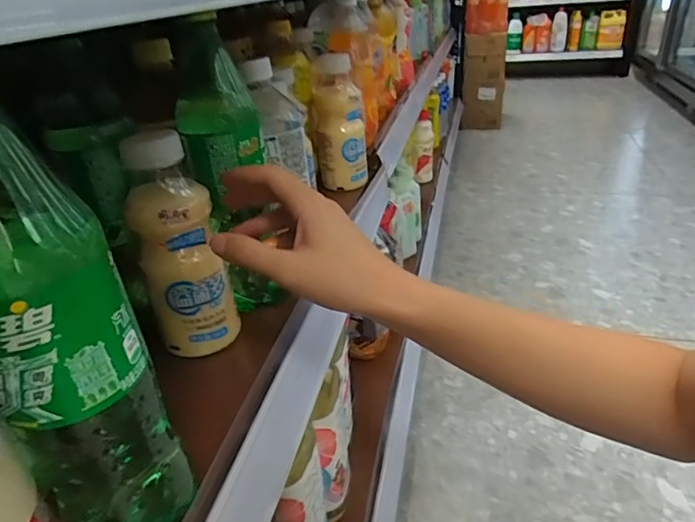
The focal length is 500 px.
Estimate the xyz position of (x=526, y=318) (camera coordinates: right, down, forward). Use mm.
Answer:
(116, 37, 327)

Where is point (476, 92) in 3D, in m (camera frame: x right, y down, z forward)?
(0.641, -0.837, 2.511)

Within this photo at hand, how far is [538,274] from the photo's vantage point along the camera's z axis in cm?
131.3

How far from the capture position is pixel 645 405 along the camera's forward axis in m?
0.32

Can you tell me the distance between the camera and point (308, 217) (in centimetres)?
31.2

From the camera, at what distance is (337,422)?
50.1 centimetres

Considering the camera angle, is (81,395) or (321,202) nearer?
(81,395)

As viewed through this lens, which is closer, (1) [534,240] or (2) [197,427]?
(2) [197,427]

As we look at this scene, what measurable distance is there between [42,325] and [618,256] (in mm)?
1449

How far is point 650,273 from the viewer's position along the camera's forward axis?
127.4 cm

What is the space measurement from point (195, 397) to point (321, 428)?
0.14 m

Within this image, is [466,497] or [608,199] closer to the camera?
[466,497]

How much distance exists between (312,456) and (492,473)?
456 mm

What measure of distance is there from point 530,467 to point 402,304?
0.64 meters

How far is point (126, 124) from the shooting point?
0.37m

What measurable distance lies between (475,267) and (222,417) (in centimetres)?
106.1

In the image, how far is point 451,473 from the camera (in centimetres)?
79.2

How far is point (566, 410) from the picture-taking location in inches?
13.37

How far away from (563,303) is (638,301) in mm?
166

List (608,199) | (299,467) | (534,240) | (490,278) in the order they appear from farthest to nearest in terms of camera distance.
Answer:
(608,199)
(534,240)
(490,278)
(299,467)

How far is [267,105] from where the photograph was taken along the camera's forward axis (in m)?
0.43

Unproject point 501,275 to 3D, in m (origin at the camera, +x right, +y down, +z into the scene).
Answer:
(0.405, 0.039, 1.326)

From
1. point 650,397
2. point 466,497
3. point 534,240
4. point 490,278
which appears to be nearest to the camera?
point 650,397
